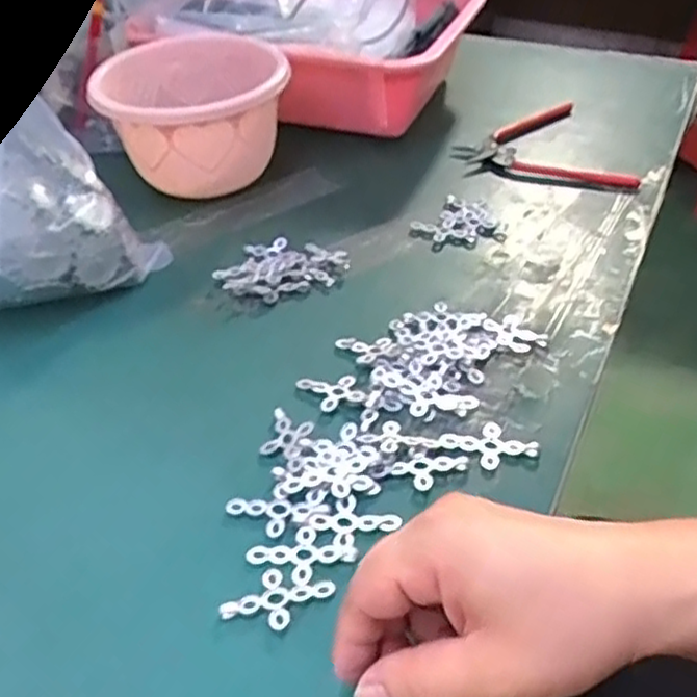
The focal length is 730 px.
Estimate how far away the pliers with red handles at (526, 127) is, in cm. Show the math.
Opposite edges: (452, 148), (640, 179)
Real size ≈ 16.2 cm
Size in pixels = √((640 − 452)² + (179 − 148)²) = 191 px
Depth = focal length × real size ÷ size in pixels = 730 × 16.2 ÷ 191 = 61.9 cm
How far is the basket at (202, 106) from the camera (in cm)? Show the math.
Opposite edges: (86, 83), (288, 83)
Real size ≈ 16.0 cm
Size in pixels = 288 − 86 = 202 px
Depth = focal length × real size ÷ size in pixels = 730 × 16.0 ÷ 202 = 57.8 cm
